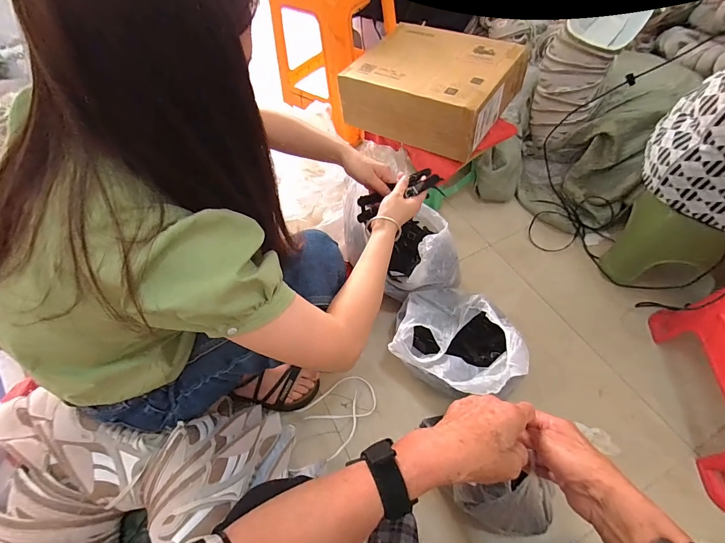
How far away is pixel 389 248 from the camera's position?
1.849ft

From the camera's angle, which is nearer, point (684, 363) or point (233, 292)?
point (233, 292)

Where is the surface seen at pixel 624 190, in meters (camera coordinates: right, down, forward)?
(0.750, -0.232, 0.988)

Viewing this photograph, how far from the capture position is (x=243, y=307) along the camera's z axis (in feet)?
1.232

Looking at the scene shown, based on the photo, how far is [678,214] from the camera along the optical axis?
28.48 inches

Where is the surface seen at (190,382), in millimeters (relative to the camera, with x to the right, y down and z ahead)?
(-283, 182, 568)

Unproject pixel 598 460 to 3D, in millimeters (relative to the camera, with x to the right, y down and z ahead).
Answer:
(210, 169, 309)

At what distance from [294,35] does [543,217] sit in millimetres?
1055

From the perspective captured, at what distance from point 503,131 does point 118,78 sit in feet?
3.037

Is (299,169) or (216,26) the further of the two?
(299,169)

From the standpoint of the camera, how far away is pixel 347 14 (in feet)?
3.322

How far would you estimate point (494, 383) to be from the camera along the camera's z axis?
1.856 feet

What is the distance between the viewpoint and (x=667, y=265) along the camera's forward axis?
76.7 cm

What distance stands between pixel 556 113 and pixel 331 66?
2.399 feet

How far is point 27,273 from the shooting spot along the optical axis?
0.335 m

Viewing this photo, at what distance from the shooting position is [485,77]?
81.8cm

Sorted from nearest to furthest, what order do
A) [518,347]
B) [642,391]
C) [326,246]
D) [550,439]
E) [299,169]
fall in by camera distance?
[550,439] → [326,246] → [518,347] → [642,391] → [299,169]

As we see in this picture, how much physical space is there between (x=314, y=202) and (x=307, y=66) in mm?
736

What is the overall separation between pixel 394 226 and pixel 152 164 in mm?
352

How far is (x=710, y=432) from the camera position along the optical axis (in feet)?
2.173

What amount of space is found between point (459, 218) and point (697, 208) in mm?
552

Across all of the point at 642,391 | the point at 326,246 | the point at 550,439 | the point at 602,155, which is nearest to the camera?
the point at 550,439

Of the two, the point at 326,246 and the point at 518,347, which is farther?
the point at 518,347
